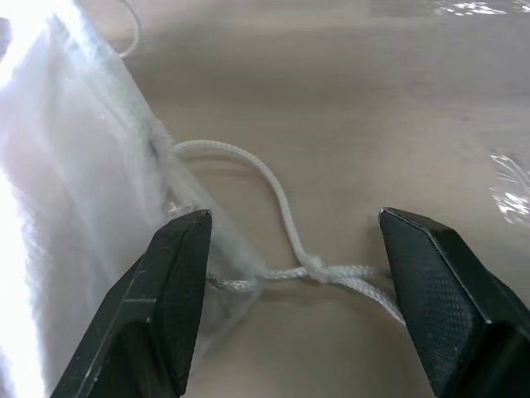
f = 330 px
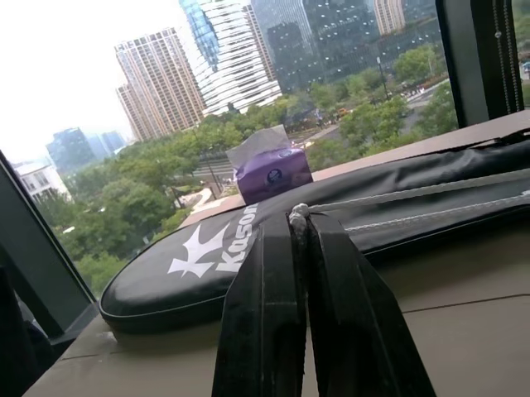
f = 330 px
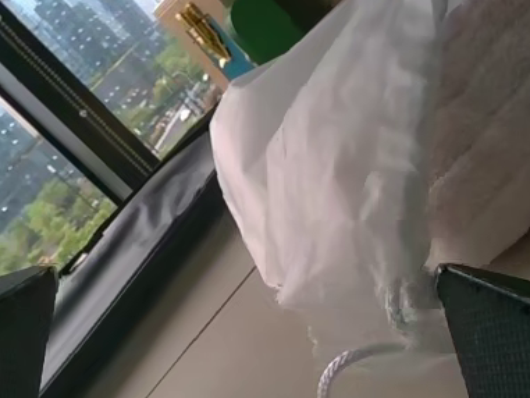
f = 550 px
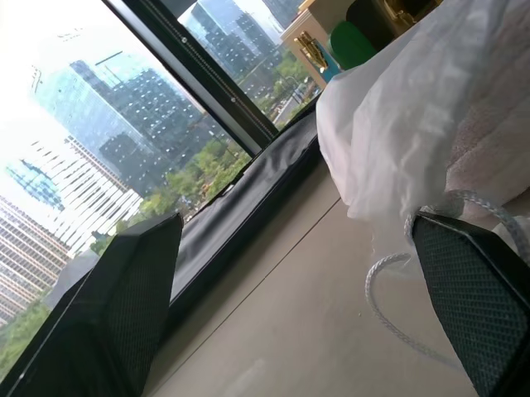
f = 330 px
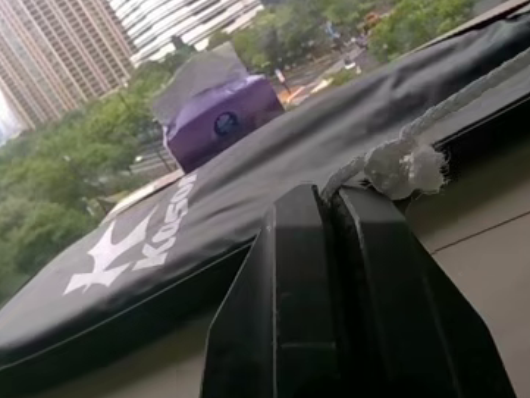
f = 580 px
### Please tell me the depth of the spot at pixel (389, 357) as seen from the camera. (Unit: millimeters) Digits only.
63

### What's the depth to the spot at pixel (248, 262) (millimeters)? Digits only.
75

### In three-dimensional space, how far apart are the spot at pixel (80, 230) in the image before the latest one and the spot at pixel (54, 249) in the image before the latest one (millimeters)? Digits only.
112

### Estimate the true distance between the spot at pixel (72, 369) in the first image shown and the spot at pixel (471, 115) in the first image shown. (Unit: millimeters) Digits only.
145

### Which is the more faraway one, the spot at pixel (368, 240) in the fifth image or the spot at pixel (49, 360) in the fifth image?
spot at pixel (49, 360) in the fifth image

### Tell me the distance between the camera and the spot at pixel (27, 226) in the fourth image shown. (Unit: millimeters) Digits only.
1215

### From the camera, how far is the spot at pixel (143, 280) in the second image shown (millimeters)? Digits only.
281

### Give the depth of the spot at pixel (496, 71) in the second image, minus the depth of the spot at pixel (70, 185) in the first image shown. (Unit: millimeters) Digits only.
657

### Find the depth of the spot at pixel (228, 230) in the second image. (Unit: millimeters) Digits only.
306

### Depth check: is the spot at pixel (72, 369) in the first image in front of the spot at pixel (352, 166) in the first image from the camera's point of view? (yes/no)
Yes.

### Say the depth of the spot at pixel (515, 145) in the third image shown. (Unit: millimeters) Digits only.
145

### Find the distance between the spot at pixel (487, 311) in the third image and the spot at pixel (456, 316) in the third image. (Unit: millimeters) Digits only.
9

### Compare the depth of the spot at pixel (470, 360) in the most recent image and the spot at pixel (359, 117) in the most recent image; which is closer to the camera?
spot at pixel (470, 360) in the most recent image

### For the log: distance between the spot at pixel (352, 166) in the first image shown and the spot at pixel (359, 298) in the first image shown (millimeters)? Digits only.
47

